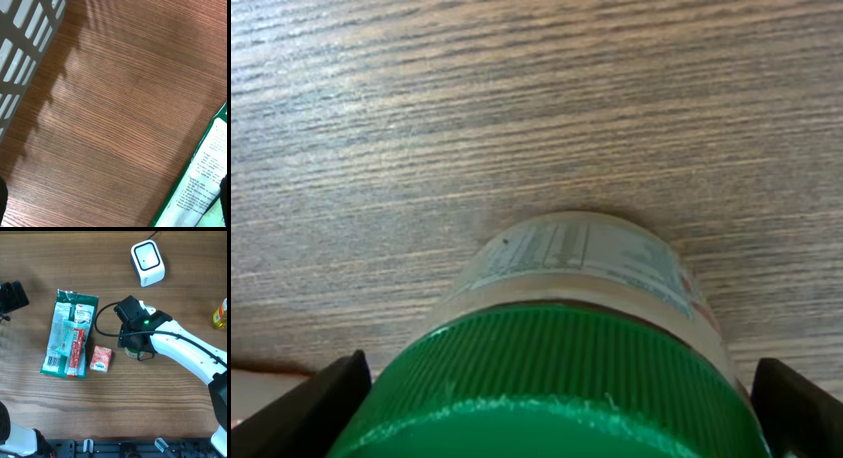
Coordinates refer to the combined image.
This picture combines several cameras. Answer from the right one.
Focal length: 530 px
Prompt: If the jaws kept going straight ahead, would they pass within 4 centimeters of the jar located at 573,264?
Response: Yes.

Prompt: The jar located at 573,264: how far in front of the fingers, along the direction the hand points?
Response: Looks like 11 millimeters.

